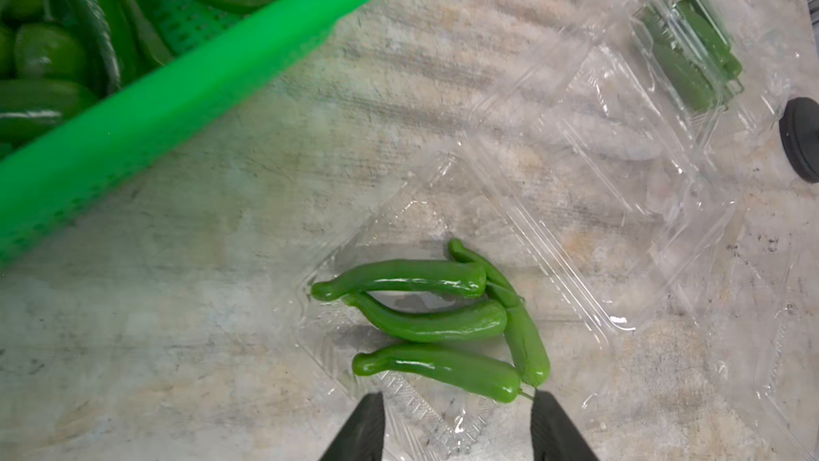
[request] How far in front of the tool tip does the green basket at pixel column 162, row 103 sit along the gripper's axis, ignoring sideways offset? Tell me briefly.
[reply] About 4.9 centimeters along the axis.
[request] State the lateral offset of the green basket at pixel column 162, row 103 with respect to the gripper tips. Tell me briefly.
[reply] Maybe 9.3 centimeters to the left.
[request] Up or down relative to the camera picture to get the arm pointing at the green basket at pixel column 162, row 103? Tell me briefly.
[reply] Up in the wrist-cam view.
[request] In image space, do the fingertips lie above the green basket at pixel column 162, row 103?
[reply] No.
